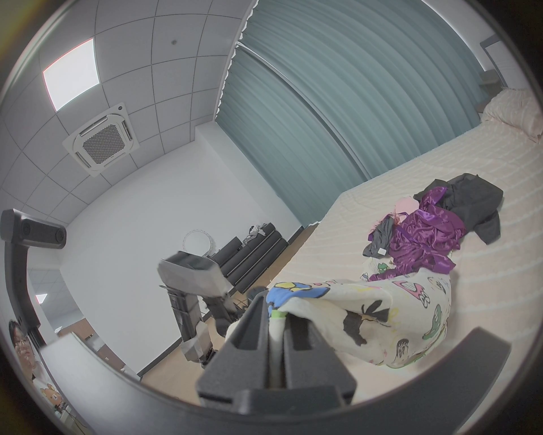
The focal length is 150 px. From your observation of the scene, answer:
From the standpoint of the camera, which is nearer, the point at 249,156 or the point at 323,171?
the point at 323,171

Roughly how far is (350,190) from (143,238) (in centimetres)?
310.7

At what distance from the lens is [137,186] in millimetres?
2083

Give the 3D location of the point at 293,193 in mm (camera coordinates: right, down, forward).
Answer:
(390, -433, 2543)

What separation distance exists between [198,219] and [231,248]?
0.86m

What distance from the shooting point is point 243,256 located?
2.28 meters

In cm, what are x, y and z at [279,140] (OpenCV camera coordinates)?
(11.9, -114.4, 203.6)

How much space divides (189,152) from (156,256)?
2115mm

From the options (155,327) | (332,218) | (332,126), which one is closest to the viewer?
(332,218)

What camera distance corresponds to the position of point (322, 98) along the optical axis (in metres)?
1.26

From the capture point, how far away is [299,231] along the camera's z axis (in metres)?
2.84

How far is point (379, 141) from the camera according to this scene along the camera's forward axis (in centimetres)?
116.8

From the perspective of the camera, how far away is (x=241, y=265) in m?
2.23

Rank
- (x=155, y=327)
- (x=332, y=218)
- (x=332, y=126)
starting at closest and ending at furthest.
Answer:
(x=332, y=218)
(x=332, y=126)
(x=155, y=327)

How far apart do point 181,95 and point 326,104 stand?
2.07m

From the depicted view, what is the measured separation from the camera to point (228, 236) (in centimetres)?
262.1

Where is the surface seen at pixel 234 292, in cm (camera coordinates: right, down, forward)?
(-62.2, 125.7, 227.9)

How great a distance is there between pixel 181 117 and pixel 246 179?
5.394 ft

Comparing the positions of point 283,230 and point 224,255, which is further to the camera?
point 283,230

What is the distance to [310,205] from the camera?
2459 mm

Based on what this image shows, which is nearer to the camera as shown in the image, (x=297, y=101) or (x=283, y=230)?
(x=297, y=101)

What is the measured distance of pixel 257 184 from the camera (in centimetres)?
269.0

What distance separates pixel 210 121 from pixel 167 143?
3.241 feet
